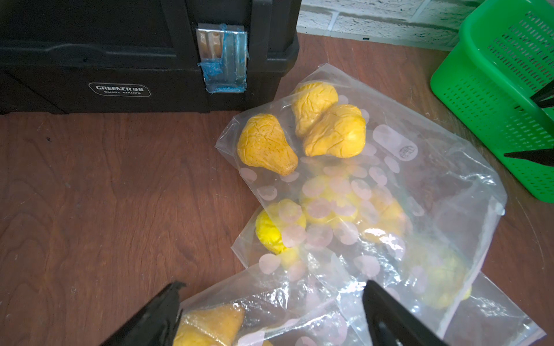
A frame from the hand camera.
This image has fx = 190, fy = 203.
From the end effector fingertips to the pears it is 171 millimetres.
